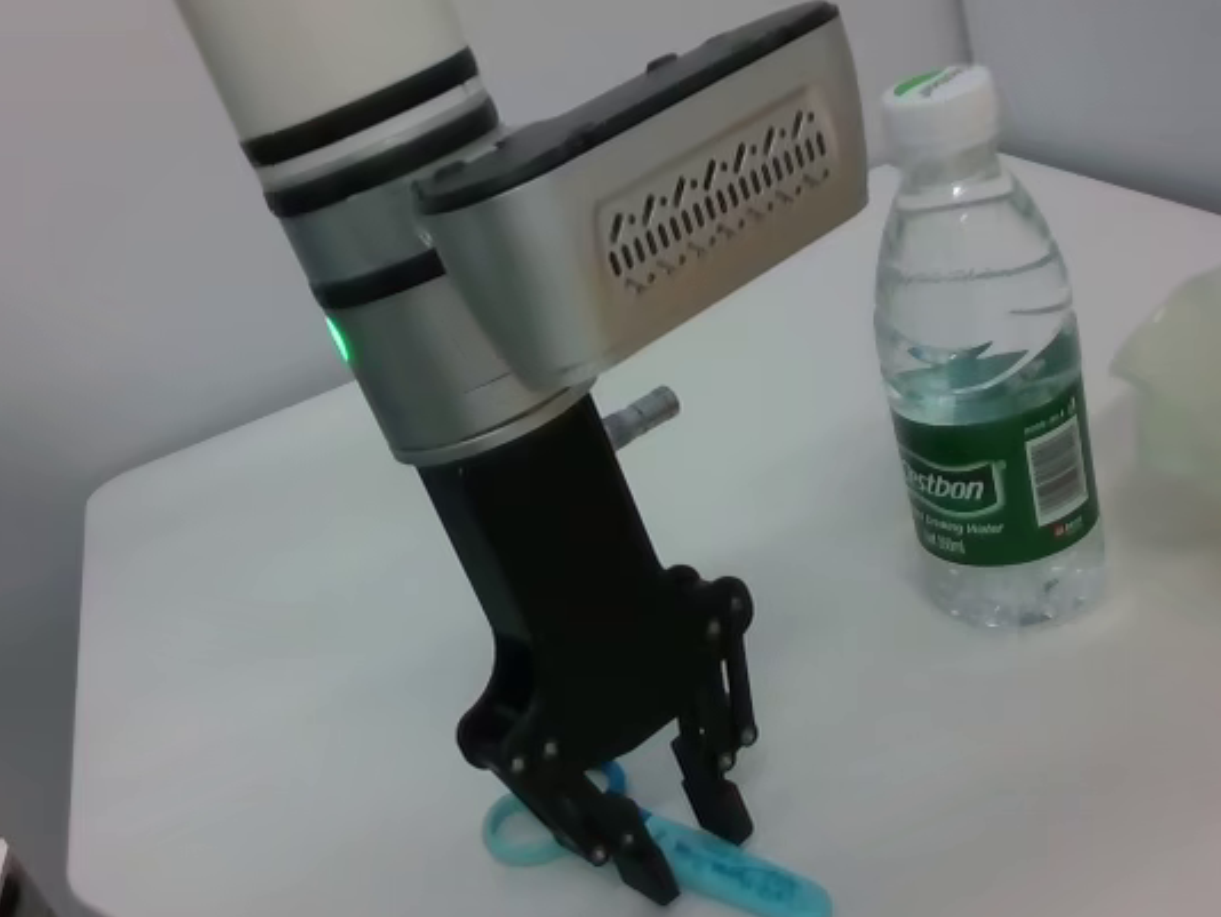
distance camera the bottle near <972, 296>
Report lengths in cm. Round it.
41 centimeters.
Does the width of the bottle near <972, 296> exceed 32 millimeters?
Yep.
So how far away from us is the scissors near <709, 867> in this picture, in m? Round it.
0.40 meters.
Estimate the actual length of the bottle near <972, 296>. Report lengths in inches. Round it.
7 inches.
